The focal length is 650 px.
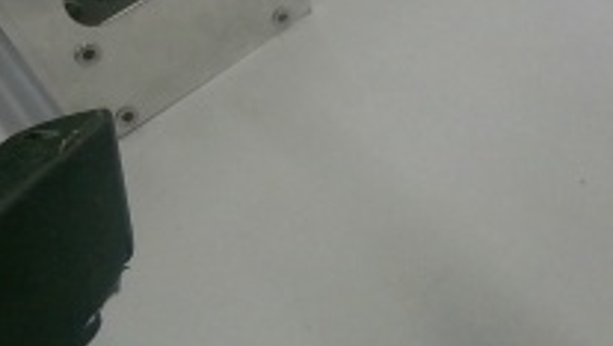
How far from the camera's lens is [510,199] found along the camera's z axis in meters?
0.189

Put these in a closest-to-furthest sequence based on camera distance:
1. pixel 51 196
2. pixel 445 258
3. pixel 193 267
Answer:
1. pixel 51 196
2. pixel 445 258
3. pixel 193 267

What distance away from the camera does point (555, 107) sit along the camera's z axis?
0.674 ft

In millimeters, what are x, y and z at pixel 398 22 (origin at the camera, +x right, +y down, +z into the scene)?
(37, -60, 250)

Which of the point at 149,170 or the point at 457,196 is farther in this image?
the point at 149,170

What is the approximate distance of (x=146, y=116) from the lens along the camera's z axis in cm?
24.6

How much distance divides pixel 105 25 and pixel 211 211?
0.070m

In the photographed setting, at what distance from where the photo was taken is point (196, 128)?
241 millimetres

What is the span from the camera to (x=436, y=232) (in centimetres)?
19.0

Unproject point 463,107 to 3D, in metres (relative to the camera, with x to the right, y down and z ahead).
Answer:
(0.054, -0.022, 0.216)

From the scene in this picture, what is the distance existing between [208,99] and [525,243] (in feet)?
0.427

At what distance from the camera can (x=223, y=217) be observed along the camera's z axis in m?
0.213

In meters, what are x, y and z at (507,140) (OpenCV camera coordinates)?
(0.065, -0.010, 0.202)

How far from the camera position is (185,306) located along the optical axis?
0.197 meters

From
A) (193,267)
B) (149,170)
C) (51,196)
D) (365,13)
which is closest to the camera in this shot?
(51,196)

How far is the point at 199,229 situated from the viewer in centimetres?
21.3

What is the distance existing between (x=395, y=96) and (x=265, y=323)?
9.1 cm

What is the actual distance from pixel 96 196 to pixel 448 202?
131 mm

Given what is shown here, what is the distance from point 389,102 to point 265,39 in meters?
0.063

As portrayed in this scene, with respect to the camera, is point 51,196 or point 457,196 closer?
point 51,196

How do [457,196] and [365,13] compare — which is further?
[365,13]

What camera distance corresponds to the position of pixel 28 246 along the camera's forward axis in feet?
0.239

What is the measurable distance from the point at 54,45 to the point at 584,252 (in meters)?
0.172
